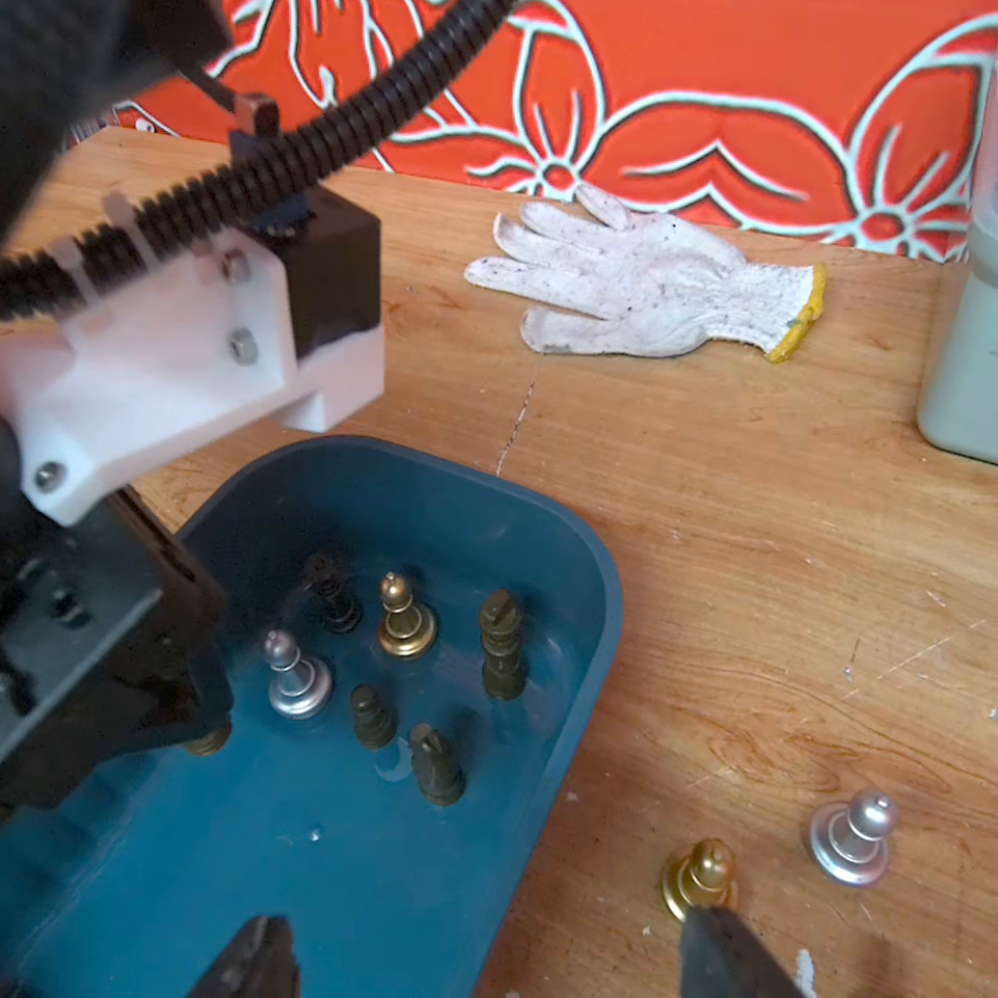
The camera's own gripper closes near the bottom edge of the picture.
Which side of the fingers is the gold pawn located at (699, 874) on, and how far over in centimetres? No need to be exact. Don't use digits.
six centimetres to the right
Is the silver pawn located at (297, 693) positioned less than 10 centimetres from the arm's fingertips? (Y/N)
N
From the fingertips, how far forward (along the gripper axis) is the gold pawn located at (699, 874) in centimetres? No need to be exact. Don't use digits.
eight centimetres
